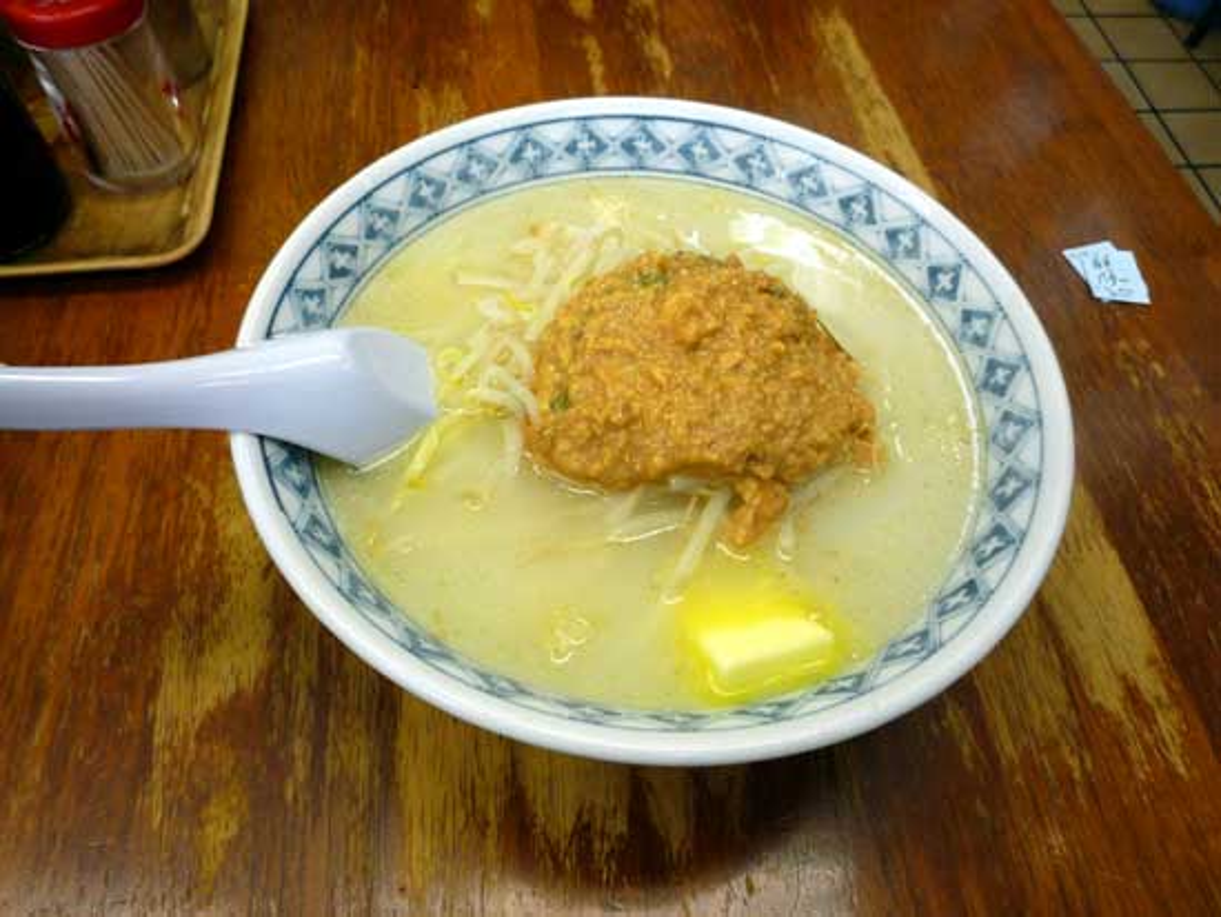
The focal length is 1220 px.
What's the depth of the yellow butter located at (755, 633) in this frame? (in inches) 11.5 inches
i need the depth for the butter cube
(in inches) 11.3 inches
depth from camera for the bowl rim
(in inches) 9.8 inches
